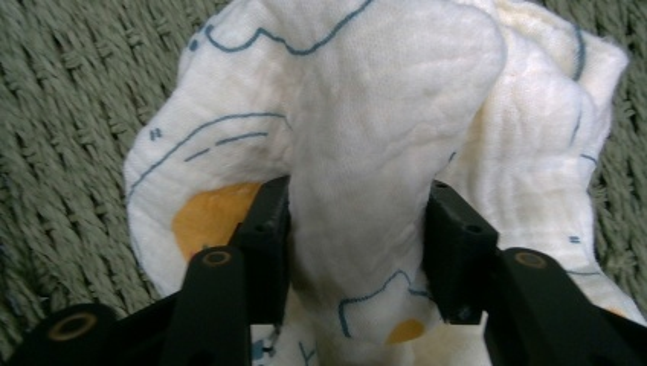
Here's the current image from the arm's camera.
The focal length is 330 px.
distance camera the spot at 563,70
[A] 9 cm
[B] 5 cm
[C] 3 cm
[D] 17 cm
[A] 9 cm

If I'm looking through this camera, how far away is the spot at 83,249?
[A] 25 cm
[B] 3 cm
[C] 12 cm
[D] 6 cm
[C] 12 cm

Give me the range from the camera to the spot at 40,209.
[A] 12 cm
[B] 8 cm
[A] 12 cm

